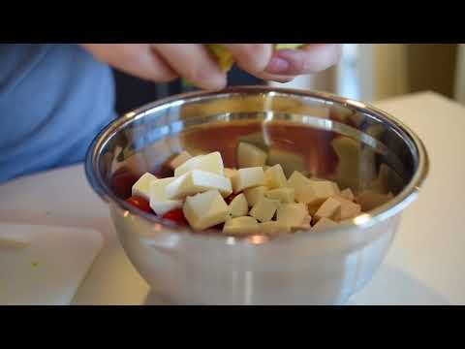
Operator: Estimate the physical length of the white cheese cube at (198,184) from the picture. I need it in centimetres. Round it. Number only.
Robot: 4
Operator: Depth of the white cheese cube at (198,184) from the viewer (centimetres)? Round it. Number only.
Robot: 59
